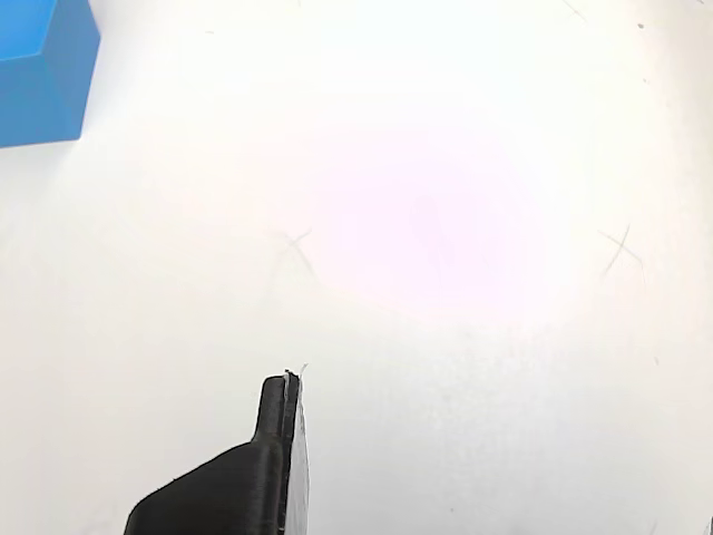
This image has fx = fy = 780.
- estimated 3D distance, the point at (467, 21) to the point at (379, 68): 43 millimeters
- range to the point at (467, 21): 283 millimeters
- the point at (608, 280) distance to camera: 240 millimeters
